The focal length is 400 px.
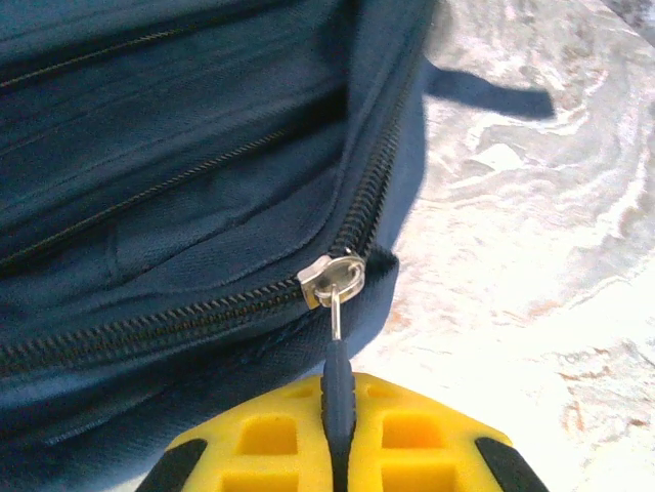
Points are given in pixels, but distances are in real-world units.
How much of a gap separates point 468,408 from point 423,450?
0.162 metres

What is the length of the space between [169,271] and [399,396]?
0.384 ft

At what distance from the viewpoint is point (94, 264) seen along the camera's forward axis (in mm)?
163

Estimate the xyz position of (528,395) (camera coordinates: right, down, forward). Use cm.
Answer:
(11.0, 8.0, 21.5)

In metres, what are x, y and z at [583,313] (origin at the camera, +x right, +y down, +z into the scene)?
(0.158, 0.041, 0.243)

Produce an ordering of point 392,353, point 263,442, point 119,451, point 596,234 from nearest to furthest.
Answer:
point 263,442 < point 119,451 < point 392,353 < point 596,234

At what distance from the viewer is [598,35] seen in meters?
0.342

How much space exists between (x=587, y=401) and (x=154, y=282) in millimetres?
237

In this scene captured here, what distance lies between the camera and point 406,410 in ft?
0.234

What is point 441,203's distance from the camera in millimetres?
241

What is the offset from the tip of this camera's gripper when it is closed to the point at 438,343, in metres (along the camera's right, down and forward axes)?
(0.058, 0.017, 0.118)

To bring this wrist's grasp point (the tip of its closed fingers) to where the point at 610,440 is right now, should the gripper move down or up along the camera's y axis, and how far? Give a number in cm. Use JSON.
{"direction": "down", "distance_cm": 7.2}

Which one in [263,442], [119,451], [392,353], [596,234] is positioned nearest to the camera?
[263,442]

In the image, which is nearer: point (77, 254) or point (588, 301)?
point (77, 254)

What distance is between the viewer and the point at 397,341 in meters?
0.206

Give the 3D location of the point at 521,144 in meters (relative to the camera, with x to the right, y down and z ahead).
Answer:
(0.136, -0.070, 0.275)

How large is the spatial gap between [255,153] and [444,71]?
0.159m

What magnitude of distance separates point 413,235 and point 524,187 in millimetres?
93

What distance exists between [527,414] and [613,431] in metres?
0.056

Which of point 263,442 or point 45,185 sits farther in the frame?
point 45,185

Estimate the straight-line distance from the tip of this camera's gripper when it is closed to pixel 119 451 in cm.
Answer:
9.2

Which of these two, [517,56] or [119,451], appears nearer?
[119,451]

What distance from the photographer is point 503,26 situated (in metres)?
0.311

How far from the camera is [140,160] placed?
177 mm

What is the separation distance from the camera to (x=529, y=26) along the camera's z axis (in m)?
0.321

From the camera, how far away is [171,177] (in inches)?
7.28

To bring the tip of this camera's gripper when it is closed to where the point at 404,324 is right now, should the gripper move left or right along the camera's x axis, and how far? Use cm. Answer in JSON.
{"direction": "right", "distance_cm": 4.0}
